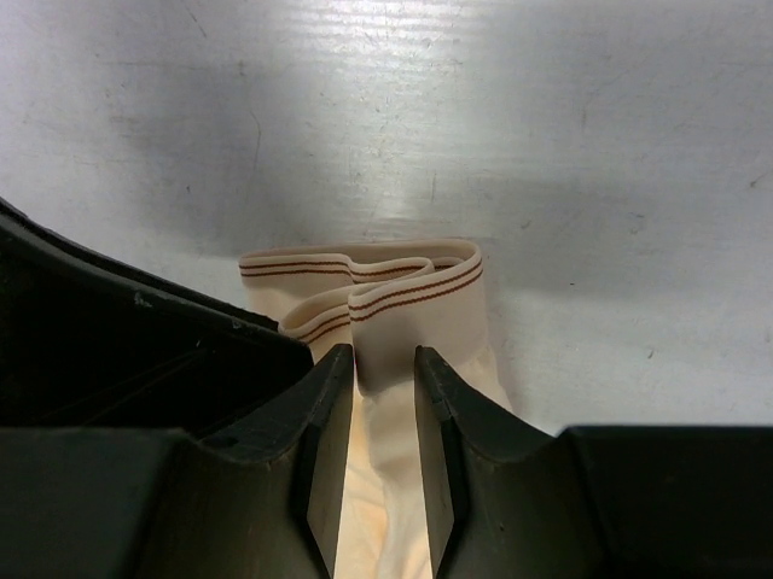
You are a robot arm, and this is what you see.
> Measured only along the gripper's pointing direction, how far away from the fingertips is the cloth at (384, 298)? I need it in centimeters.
1.2
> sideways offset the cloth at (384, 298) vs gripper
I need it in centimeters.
right 0.3
